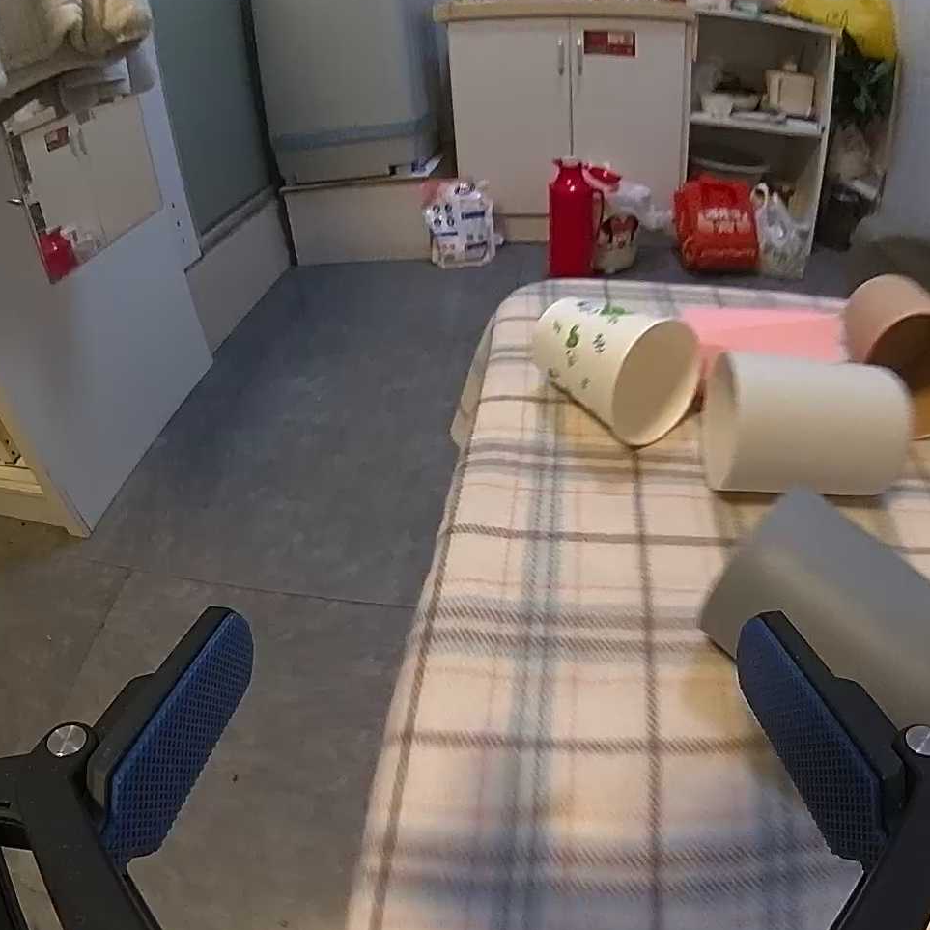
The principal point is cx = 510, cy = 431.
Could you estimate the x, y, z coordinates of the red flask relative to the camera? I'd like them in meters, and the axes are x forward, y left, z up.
(1.465, -0.197, 0.587)

